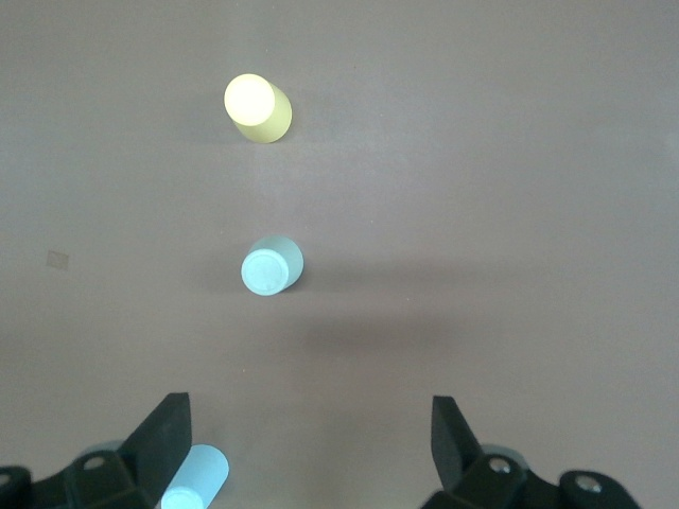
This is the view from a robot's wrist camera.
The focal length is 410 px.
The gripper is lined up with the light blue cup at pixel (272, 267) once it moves seven centimetres left and one centimetre up.
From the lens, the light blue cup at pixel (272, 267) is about forty-eight centimetres away.
